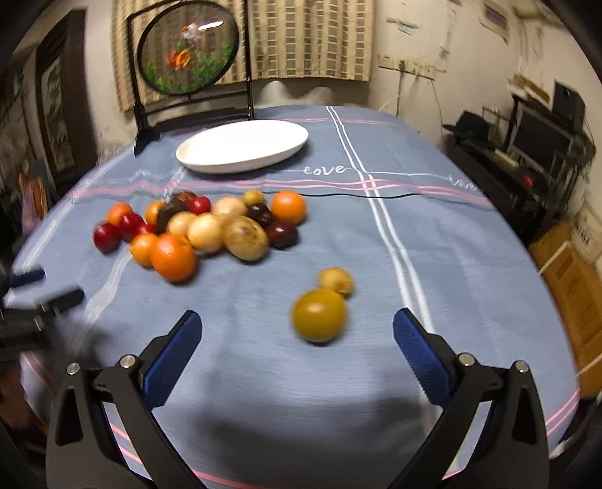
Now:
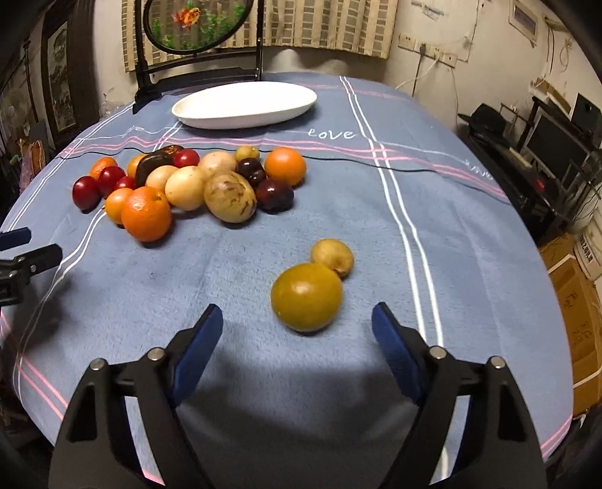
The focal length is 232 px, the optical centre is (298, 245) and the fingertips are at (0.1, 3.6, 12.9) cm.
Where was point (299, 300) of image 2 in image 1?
[314, 318]
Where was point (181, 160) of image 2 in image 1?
[195, 206]
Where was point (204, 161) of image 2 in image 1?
[217, 207]
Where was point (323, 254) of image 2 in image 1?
[328, 281]
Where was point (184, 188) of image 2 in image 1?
[205, 234]
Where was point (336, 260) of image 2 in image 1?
[338, 284]
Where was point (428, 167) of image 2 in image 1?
[414, 190]
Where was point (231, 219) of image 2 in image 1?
[249, 258]
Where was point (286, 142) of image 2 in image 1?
[285, 182]
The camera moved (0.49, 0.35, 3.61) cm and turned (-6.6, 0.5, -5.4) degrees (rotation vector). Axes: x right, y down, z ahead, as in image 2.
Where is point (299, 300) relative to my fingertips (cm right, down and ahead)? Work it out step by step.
Same point in image 1: (314, 318)
Lens distortion: small
With the camera's turn undone = (314, 318) rotated by (6.6, -0.5, 5.4) degrees = (306, 291)
Shift in y = 291 − 300 = -9 px, too small to triangulate
Depth by eye ≈ 11.2 cm
Right of the camera = (x − centre x) × depth / focal length = (299 − 298) × 11.2 / 232 = 0.0 cm
Down from the camera = (y − centre y) × depth / focal length = (300 − 245) × 11.2 / 232 = 2.7 cm
Offset = (right, down, depth) − fingertips = (0.0, 2.7, 11.2) − (0.1, 3.6, 12.9) = (-0.1, -0.9, -1.7) cm
Is that point where the fingertips would close? maybe
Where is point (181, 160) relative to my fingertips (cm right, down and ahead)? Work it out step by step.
Same point in image 1: (195, 206)
Lens distortion: too large to triangulate
Depth by eye ≈ 21.3 cm
Right of the camera ≈ -12.5 cm
Down from the camera ≈ -9.1 cm
Offset = (right, down, depth) − fingertips = (-12.5, -9.1, 21.3) − (0.1, 3.6, 12.9) = (-12.6, -12.7, 8.4) cm
Is that point where the fingertips would close? no
